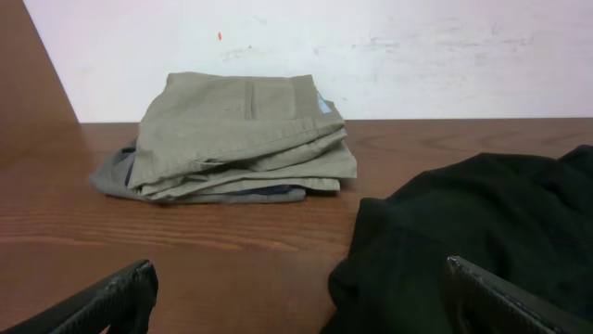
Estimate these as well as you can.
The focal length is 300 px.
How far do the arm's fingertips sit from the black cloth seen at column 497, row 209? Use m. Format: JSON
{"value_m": 0.275}
